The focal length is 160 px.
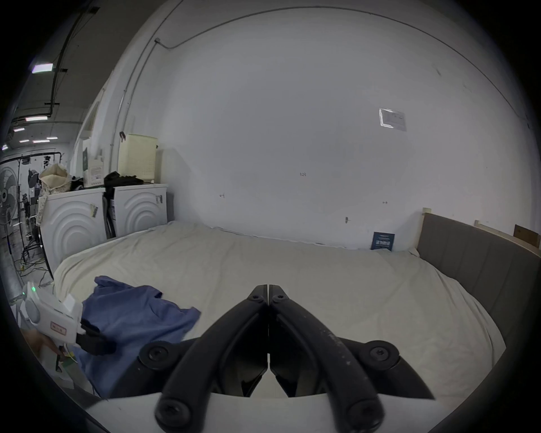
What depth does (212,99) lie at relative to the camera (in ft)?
3.884

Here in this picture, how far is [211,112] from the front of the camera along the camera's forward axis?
1.206 m

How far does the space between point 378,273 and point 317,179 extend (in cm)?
71.2

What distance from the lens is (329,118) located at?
95.7 centimetres

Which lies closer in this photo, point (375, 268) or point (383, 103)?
point (375, 268)

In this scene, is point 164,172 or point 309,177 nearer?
point 309,177

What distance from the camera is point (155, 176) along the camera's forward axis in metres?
1.536

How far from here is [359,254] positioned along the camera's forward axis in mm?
852

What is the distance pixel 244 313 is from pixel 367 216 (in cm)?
115.3

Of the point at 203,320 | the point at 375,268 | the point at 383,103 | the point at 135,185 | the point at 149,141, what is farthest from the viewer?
the point at 149,141

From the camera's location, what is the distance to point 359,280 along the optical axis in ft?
1.897

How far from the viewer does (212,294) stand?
46.1 centimetres

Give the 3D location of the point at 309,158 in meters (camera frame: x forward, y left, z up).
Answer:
(1.050, -0.271, 0.407)

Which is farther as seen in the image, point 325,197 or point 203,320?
point 325,197

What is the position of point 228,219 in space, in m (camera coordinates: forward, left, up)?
(1.305, 0.348, -0.021)

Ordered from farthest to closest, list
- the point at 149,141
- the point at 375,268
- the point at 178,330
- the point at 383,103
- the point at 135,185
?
the point at 149,141 > the point at 135,185 > the point at 383,103 > the point at 375,268 > the point at 178,330

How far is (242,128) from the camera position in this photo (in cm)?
115.1

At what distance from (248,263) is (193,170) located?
1.104 metres

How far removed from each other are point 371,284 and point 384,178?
2.504ft

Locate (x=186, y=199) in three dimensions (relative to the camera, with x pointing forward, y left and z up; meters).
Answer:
(1.424, 0.825, 0.174)

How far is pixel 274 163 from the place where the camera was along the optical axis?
1126mm

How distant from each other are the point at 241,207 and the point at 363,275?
3.186ft

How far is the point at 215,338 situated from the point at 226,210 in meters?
1.299
